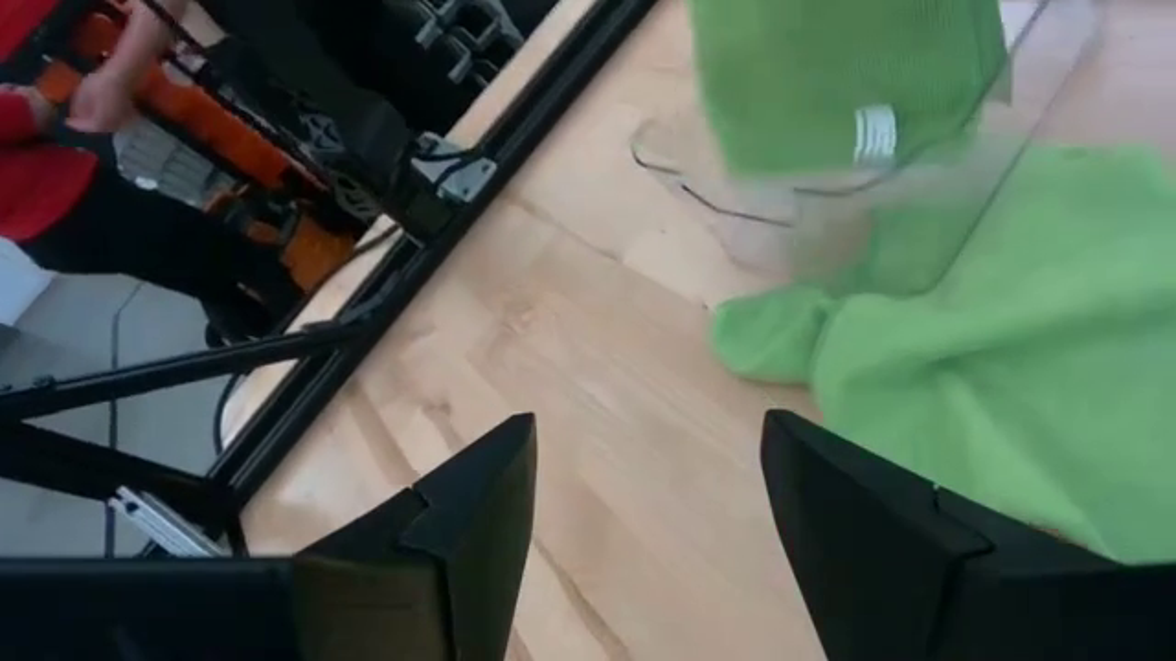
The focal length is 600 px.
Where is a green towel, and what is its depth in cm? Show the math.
Pixel: (805, 61)
Edges: (702, 87), (989, 87)
Apparent size = 989 - 702 = 287 px
Actual size ≈ 13.2 cm
Depth = focal length · actual size / apparent size = 600 · 13.2 / 287 = 27.6 cm
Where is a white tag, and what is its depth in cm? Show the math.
Pixel: (875, 118)
Edges: (876, 105), (876, 160)
Apparent size = 160 - 105 = 55 px
Actual size ≈ 2.6 cm
Depth = focal length · actual size / apparent size = 600 · 2.6 / 55 = 28.4 cm
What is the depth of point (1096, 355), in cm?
25.1
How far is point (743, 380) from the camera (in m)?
0.364
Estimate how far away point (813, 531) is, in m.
0.087
